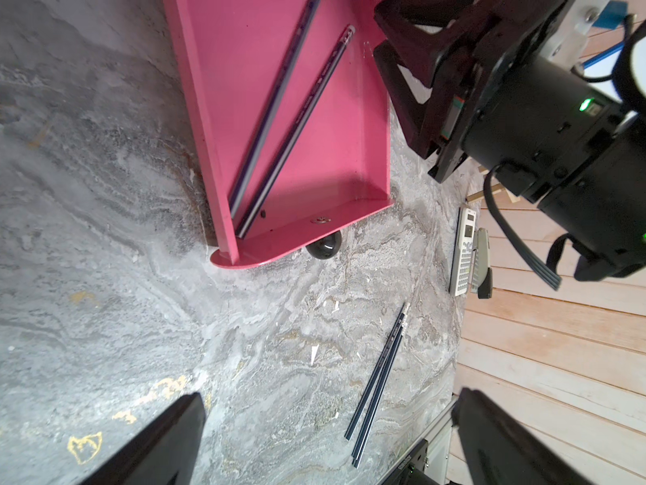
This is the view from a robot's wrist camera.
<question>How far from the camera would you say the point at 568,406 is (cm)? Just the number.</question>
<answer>55.6</answer>
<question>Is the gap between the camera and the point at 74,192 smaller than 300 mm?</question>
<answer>yes</answer>
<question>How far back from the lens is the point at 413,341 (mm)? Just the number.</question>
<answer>439</answer>
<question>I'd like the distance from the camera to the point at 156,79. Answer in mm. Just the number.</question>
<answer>148</answer>
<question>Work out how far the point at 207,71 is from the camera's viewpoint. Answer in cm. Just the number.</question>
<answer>15.7</answer>
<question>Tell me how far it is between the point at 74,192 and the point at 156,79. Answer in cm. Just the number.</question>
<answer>6.8</answer>
